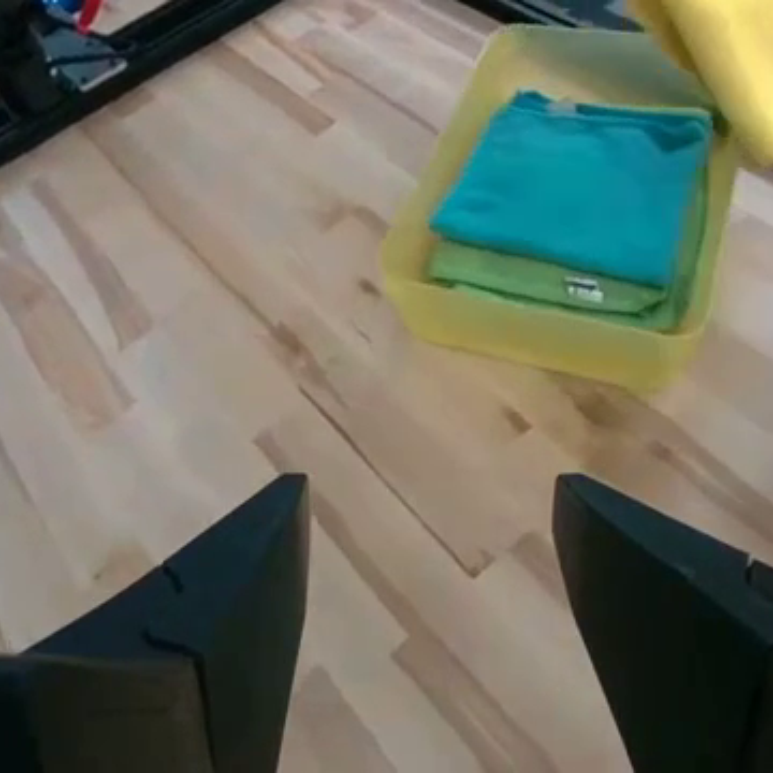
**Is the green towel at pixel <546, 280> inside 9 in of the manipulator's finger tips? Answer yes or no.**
no

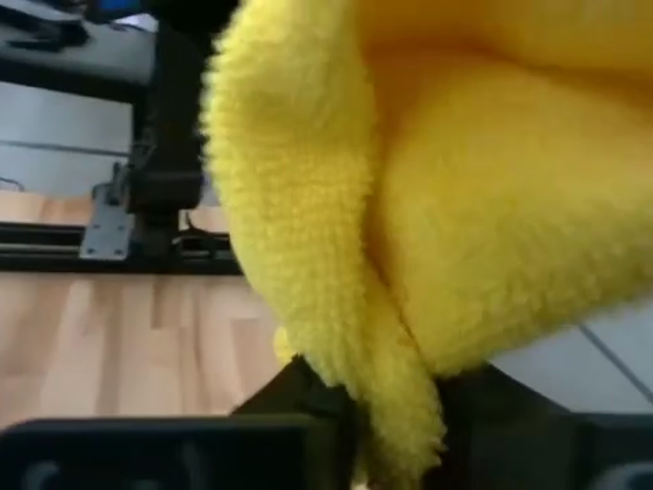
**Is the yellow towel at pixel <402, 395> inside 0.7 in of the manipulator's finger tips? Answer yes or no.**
no

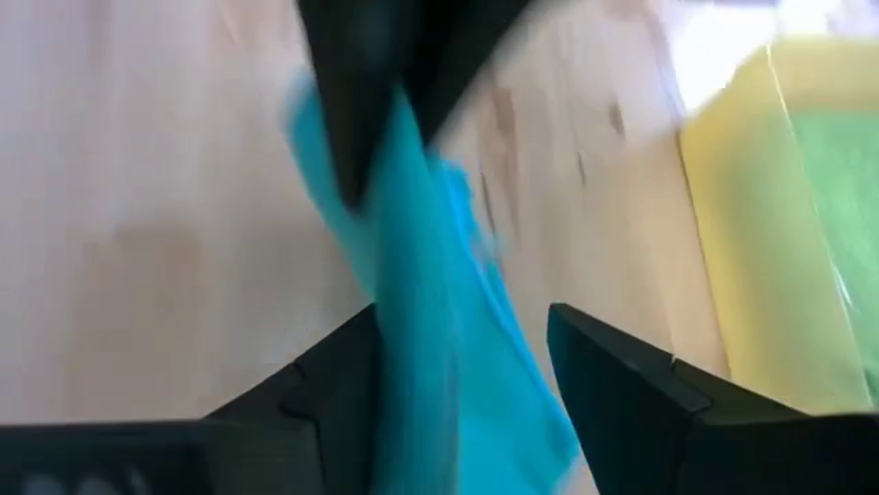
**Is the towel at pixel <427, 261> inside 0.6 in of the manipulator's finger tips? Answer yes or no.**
no

